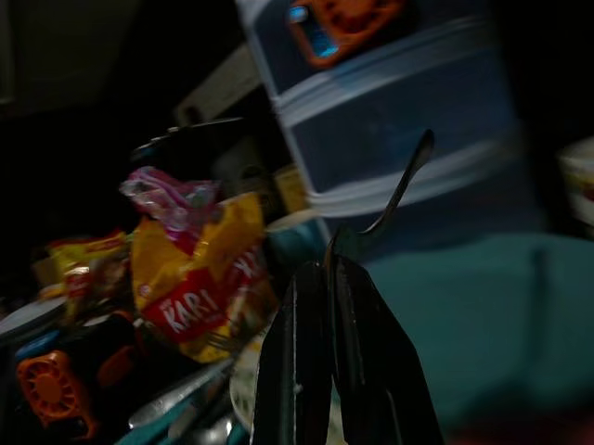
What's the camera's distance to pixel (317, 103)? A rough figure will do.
15 inches
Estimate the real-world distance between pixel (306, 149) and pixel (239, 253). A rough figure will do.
6 inches
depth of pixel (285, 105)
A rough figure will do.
16 inches
